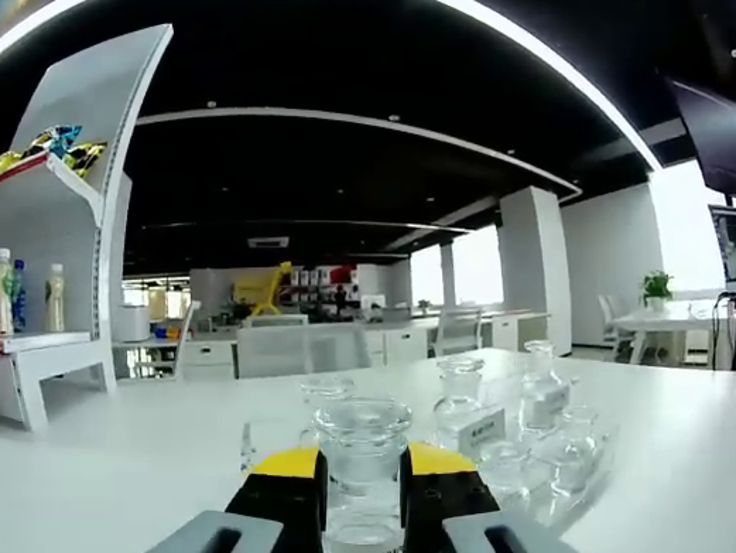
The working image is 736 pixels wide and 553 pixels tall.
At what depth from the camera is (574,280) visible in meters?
4.234

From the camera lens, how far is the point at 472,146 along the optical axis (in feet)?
9.924

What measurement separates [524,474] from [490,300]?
5.001m

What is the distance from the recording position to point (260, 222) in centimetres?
472.0

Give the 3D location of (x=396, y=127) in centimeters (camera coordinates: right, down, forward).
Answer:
(28.5, -148.2, 271.9)

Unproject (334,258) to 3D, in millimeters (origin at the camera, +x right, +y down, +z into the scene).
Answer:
(-588, -322, 5189)

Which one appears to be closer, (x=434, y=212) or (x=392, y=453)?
(x=392, y=453)

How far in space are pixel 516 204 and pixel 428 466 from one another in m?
4.702

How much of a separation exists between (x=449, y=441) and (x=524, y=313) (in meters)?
3.633

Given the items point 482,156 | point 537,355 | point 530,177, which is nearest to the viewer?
point 537,355

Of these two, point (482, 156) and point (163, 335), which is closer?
point (163, 335)

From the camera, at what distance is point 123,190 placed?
239.8cm

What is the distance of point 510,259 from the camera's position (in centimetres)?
420.8

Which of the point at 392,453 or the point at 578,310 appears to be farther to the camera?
the point at 578,310

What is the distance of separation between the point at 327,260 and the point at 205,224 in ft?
7.367

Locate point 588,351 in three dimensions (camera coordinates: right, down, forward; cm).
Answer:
(344.7, 108.3, 362.3)

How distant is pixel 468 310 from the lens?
2591 millimetres

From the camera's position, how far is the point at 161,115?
6.443ft

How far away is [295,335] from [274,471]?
930 mm

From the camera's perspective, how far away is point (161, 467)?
263 mm

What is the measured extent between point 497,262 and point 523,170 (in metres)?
1.699

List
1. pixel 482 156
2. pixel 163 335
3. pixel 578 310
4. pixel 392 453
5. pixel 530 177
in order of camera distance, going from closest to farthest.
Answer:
pixel 392 453, pixel 163 335, pixel 482 156, pixel 530 177, pixel 578 310

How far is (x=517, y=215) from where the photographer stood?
4042 mm
